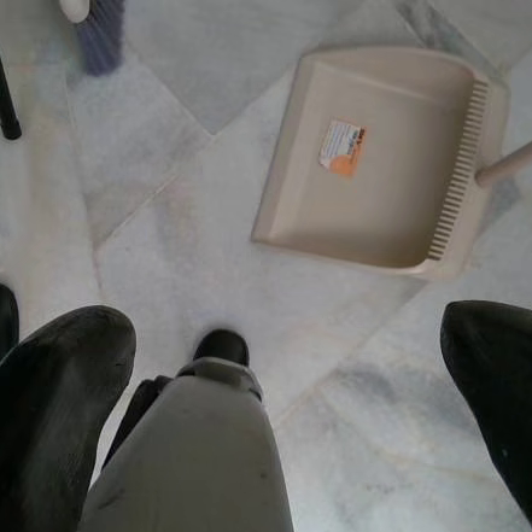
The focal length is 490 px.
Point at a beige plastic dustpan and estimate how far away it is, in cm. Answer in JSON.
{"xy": [384, 204], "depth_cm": 60.4}
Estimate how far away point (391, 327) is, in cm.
62.4
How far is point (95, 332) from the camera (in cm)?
8.9
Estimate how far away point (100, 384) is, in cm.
8.7
